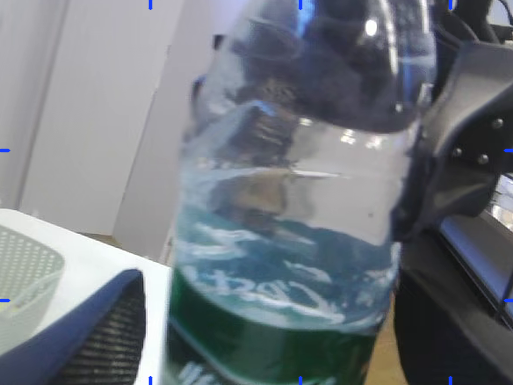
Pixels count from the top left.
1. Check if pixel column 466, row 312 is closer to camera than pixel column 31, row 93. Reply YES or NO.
YES
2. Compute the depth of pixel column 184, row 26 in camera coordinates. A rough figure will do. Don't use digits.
one hundred eighty-one centimetres
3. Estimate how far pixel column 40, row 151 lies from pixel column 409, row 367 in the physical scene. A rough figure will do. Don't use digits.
one hundred eighty-nine centimetres
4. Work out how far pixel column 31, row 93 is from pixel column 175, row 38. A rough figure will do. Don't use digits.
sixty-one centimetres
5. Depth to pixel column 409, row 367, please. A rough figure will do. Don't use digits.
eleven centimetres
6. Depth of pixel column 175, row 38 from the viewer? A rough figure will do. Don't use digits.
one hundred eighty-four centimetres
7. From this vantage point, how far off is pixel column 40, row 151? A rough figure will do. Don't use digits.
one hundred seventy-five centimetres
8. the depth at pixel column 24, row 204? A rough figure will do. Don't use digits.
one hundred eighty centimetres
